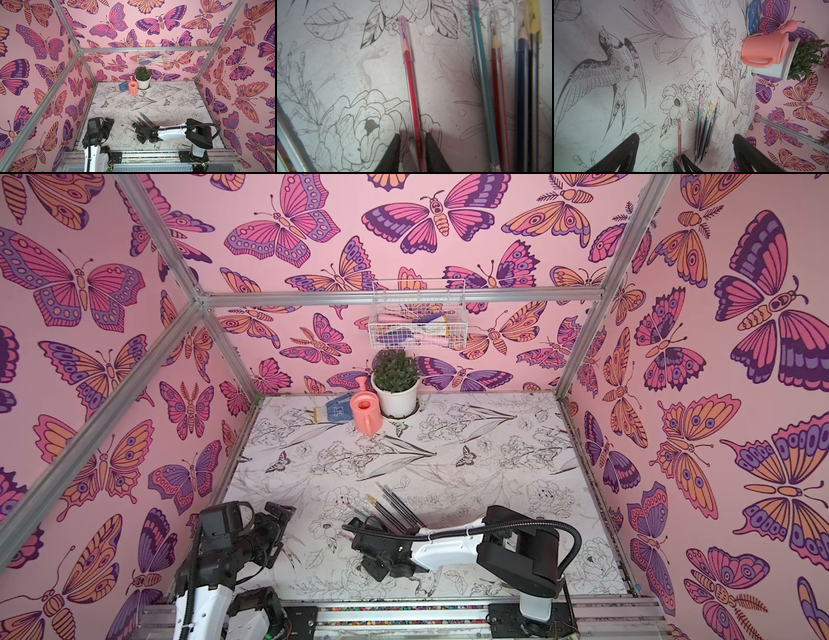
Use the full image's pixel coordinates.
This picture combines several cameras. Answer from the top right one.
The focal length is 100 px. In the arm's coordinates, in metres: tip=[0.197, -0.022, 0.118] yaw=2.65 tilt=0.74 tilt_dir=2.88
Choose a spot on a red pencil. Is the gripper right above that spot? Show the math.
Red pencil: pixel (679, 138)
Going straight down, the gripper lands at: (646, 99)
Offset right in the image ≈ 0.073 m
Offset up in the image ≈ -0.134 m
Image right, in the arm's axes = (cos(yaw), sin(yaw)) = (cos(2.65), sin(2.65)) = (-0.882, 0.472)
Image up, in the arm's axes = (-sin(yaw), cos(yaw)) = (-0.472, -0.882)
Move = offset right × image right + offset up × image up = 0.073 × (-0.882, 0.472) + (-0.134) × (-0.472, -0.882) = (-0.001, 0.153) m
New position = tip + move = (0.197, -0.022) + (-0.001, 0.153) = (0.196, 0.131) m
Length of the move = √((-0.001)² + 0.153²) = 0.153 m
Lined up (within 0.02 m)? 0.153 ≥ 0.02, so no
